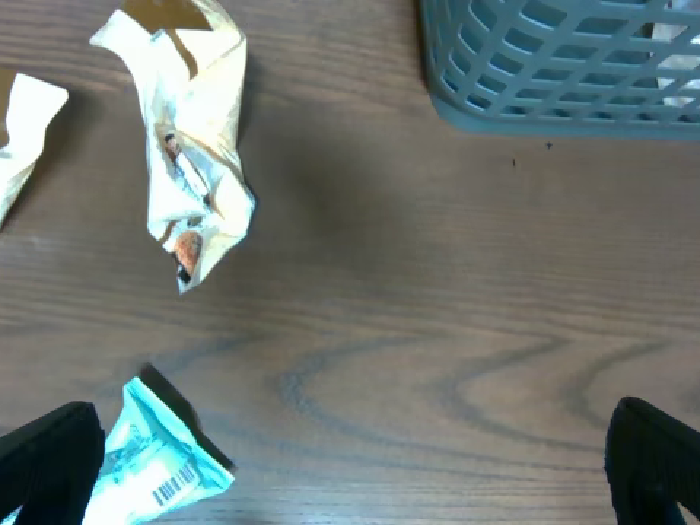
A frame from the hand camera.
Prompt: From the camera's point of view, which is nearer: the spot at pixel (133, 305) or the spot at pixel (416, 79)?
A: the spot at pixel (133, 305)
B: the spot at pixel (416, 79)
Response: A: the spot at pixel (133, 305)

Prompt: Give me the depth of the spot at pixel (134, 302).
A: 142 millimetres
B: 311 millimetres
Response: B: 311 millimetres

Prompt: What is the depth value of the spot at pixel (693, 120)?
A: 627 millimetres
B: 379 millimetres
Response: B: 379 millimetres

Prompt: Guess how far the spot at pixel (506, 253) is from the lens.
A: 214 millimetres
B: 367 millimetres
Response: B: 367 millimetres

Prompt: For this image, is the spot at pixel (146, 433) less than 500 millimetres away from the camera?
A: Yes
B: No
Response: A: Yes

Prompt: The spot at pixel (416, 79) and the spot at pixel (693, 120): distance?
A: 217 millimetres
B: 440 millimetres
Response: A: 217 millimetres

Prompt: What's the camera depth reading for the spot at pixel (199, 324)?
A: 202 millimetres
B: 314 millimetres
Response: B: 314 millimetres

